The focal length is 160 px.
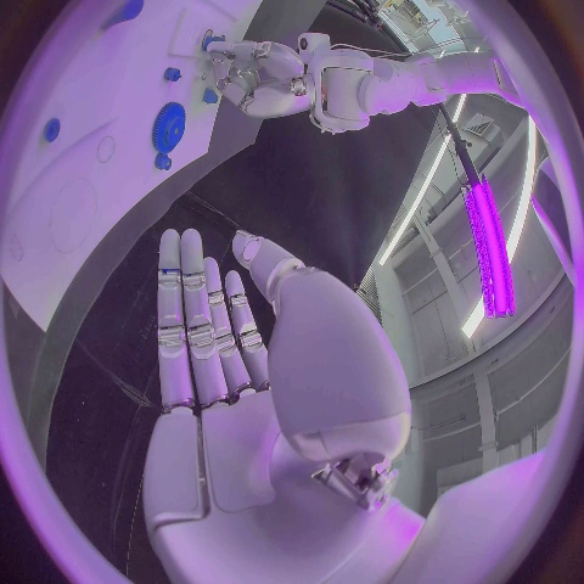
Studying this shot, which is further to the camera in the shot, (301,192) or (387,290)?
(387,290)

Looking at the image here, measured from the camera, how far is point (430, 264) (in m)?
1.994

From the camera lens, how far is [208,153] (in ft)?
1.025

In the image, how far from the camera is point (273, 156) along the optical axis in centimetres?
81.8

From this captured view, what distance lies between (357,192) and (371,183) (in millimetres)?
133

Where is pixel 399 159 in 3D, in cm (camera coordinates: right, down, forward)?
(83.5, -78.0, 89.1)

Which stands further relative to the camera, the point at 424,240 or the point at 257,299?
the point at 424,240

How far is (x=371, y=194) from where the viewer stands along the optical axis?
3.284 ft

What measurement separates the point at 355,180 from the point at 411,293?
2.081m

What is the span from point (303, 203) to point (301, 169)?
0.174m

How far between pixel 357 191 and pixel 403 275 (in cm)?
196.6

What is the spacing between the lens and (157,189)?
201 millimetres

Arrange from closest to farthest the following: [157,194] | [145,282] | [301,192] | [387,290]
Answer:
1. [157,194]
2. [145,282]
3. [301,192]
4. [387,290]

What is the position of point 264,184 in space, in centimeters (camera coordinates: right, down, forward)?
(-12.9, -50.9, 88.7)

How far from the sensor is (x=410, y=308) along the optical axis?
2202mm

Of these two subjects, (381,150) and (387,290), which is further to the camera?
(387,290)

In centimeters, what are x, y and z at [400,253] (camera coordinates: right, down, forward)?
(191.1, -51.0, 232.5)

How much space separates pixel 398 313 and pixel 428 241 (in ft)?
3.562

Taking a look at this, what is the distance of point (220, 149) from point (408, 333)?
2.577m

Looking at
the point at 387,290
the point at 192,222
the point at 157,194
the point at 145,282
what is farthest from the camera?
the point at 387,290

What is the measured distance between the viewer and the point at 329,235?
1113 millimetres

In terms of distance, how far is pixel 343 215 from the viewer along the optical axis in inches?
41.60

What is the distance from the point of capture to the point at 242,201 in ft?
2.962
